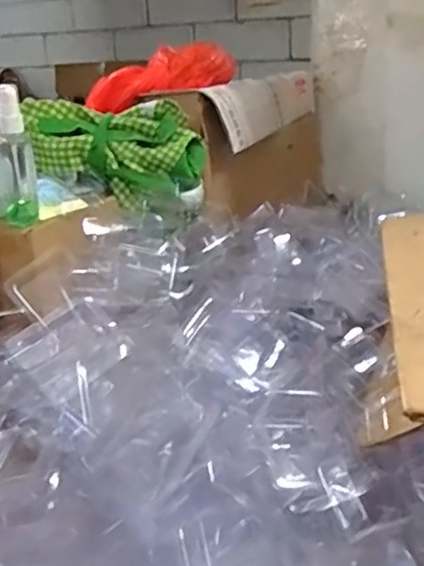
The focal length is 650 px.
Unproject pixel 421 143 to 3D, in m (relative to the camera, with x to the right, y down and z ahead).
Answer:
(0.340, -0.227, 1.026)

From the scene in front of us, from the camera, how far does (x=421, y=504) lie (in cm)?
58.1

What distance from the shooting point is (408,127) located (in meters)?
1.030

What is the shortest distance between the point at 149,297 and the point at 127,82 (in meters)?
0.382

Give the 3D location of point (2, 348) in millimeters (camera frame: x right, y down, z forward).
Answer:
(-189, 57, 601)

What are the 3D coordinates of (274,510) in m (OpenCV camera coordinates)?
(0.051, 0.180, 0.537)

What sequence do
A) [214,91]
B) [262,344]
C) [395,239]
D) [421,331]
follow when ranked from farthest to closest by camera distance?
[214,91]
[395,239]
[262,344]
[421,331]

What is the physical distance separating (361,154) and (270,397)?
0.630 meters

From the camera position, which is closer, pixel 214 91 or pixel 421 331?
pixel 421 331

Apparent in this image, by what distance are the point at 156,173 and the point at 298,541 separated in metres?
0.419

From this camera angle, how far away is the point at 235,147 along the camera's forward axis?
2.765ft

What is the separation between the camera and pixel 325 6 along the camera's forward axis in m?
1.044

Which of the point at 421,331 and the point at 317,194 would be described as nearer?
the point at 421,331

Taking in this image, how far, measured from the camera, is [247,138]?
86.3 centimetres

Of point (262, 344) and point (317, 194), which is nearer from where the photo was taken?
point (262, 344)

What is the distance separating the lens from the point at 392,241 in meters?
0.693

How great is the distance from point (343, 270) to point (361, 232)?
0.081m

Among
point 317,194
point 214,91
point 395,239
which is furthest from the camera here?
point 317,194

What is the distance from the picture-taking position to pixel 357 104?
1.083 m

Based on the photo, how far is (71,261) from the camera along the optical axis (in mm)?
694

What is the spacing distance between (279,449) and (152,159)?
1.192 ft

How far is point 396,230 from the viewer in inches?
28.09

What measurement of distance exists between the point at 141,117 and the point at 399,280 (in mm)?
364
